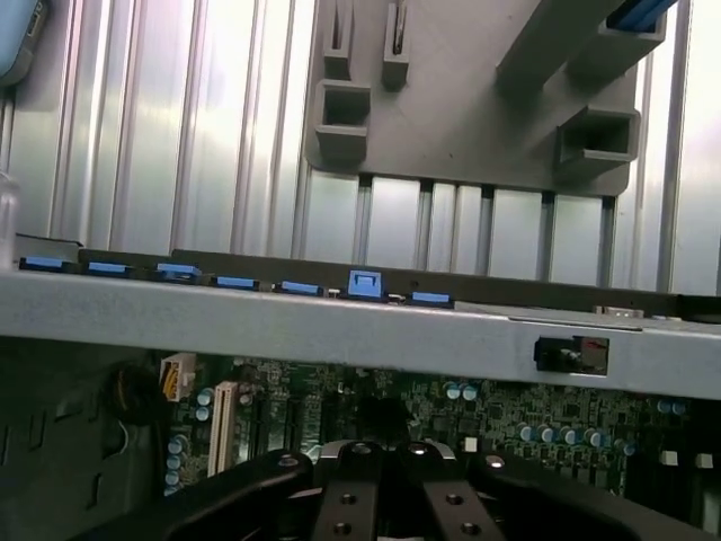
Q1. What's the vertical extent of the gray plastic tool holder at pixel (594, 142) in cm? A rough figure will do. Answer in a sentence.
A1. The gray plastic tool holder at pixel (594, 142) stands 5cm high.

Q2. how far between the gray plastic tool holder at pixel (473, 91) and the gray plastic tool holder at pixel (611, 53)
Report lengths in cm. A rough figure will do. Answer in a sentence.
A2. The straight-line distance between the gray plastic tool holder at pixel (473, 91) and the gray plastic tool holder at pixel (611, 53) is 8cm.

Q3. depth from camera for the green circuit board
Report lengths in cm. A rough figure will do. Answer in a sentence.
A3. The estimated depth of the green circuit board from the camera is 26cm.

